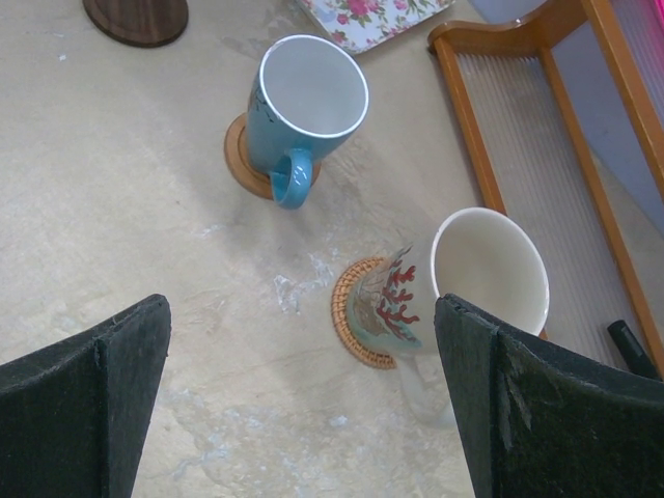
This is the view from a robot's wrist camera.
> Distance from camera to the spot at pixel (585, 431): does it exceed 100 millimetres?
No
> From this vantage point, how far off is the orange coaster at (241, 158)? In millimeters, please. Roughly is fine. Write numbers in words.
Three hundred ninety-one millimetres
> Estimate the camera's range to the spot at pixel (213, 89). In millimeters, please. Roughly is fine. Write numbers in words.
Four hundred six millimetres
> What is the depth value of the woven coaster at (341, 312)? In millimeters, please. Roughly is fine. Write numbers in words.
Three hundred ninety-one millimetres
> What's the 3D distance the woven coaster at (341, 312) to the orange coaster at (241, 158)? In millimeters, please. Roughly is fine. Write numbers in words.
One hundred sixty-one millimetres
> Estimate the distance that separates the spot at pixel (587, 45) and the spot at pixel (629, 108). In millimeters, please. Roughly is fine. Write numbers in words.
Two hundred forty millimetres
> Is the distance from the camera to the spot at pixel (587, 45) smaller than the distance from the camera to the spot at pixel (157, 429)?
No
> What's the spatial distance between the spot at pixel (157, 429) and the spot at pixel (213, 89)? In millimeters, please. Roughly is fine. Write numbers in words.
Two hundred ninety millimetres
